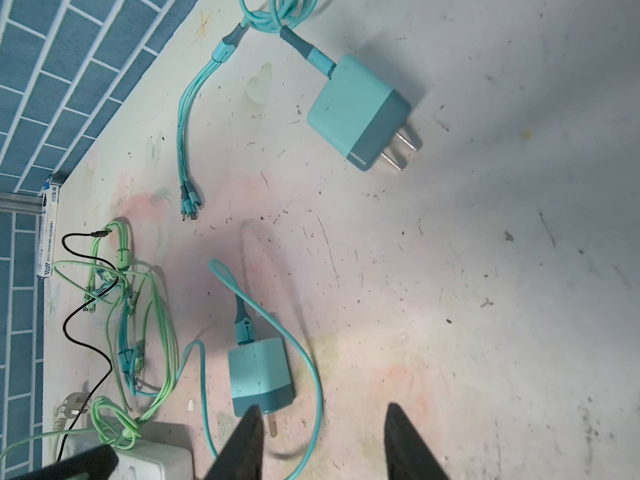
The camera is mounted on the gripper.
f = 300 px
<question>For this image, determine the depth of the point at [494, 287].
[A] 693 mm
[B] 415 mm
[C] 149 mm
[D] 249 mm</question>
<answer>C</answer>
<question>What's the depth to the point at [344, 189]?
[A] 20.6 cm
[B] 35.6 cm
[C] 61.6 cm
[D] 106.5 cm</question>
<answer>A</answer>
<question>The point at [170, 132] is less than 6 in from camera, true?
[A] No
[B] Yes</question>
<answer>A</answer>
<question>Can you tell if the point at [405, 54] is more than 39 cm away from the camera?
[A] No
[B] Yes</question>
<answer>A</answer>
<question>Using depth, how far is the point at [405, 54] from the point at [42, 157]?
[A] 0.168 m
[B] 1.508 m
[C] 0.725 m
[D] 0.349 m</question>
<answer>C</answer>
